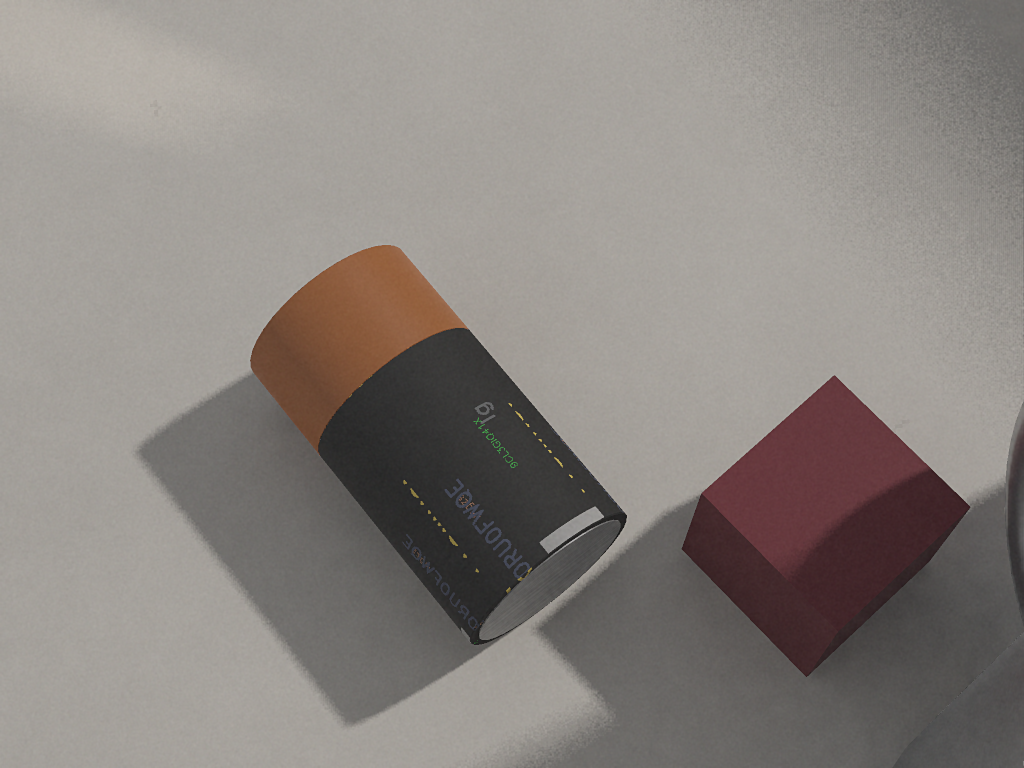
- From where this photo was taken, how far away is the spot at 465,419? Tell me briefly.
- It's 32.2 cm away.
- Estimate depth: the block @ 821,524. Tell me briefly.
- Around 31.9 cm.
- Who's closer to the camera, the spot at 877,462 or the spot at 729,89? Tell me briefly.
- Going with the spot at 877,462.
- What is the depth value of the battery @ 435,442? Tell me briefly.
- The battery @ 435,442 sits about 32.0 cm away.
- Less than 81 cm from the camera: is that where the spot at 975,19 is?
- yes
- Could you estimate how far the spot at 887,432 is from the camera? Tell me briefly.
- Somewhere near 32.5 cm.
